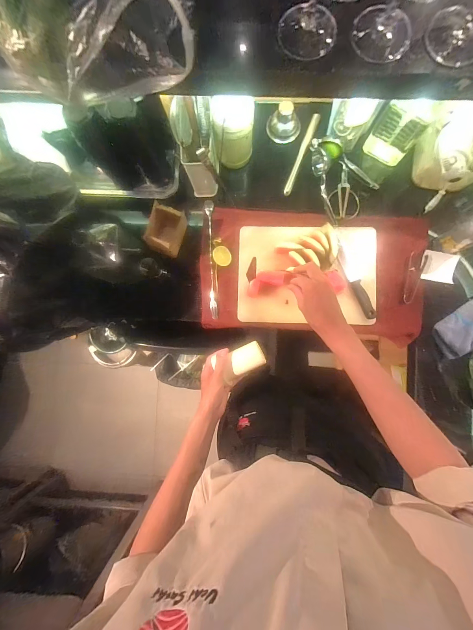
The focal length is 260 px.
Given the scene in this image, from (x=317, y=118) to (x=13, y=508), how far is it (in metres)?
1.87

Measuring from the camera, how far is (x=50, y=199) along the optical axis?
569mm

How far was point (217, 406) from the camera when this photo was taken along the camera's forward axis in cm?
53.8

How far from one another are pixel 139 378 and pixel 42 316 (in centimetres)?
100.2

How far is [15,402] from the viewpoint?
4.311 feet

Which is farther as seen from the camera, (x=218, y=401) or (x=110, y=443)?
(x=110, y=443)

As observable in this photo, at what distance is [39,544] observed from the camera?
1.15 metres

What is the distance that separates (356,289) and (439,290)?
19.7 centimetres

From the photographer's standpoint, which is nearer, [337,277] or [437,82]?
[437,82]

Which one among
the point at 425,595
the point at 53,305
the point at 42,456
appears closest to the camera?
the point at 425,595

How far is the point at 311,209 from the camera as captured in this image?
30.47 inches

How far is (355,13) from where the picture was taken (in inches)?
13.77

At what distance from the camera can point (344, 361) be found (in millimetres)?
424

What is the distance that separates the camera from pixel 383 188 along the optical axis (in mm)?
710

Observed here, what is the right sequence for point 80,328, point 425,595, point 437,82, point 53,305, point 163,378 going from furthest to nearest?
point 163,378 → point 80,328 → point 53,305 → point 437,82 → point 425,595

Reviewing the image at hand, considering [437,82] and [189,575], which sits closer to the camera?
[189,575]

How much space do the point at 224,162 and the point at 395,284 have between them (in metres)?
0.53

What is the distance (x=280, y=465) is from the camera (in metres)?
0.36

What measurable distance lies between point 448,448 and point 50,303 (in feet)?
2.44

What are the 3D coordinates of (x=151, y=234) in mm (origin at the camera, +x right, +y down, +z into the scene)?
(-198, -188, 627)

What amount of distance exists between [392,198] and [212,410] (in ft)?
2.36

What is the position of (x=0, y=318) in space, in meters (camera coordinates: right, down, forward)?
(-0.409, 0.007, 0.471)

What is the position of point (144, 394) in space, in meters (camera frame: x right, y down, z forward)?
(-0.509, 0.446, 1.485)
